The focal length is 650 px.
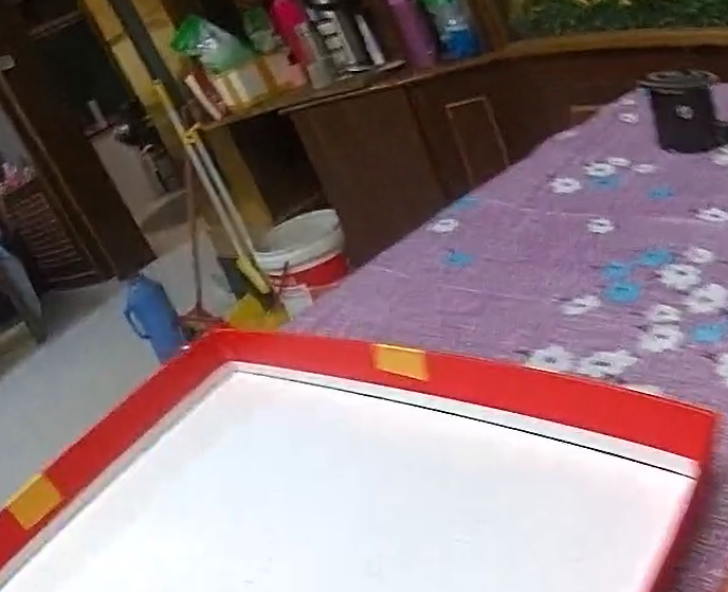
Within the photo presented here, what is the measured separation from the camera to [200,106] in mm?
2037

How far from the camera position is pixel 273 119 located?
2212mm

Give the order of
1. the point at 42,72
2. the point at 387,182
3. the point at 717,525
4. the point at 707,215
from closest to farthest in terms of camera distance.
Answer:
the point at 717,525, the point at 707,215, the point at 387,182, the point at 42,72

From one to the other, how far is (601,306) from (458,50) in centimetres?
132.7

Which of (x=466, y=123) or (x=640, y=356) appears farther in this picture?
(x=466, y=123)

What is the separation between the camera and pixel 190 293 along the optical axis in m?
2.934

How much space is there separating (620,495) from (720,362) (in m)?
0.102

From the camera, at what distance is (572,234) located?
0.415 metres

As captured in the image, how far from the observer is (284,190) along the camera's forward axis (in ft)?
7.516

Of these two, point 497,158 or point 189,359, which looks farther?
point 497,158

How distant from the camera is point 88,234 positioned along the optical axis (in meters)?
3.606

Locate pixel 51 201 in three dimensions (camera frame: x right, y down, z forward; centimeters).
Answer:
(-181.5, -66.3, 361.3)

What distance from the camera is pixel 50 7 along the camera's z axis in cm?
425.3

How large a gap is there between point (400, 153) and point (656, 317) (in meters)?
1.374

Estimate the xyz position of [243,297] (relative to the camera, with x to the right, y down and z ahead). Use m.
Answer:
(-0.452, 0.000, 2.475)

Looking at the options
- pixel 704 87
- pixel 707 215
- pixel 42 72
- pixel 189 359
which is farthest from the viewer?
pixel 42 72

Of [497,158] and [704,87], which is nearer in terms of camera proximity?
[704,87]

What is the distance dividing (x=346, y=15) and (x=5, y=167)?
3196 millimetres

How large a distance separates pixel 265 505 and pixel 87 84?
5064 millimetres

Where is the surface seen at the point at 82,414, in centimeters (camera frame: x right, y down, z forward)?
(-105.9, 41.5, 227.1)

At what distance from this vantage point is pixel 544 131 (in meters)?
1.513

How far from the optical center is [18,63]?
10.653 ft

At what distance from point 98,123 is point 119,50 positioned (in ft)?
8.685
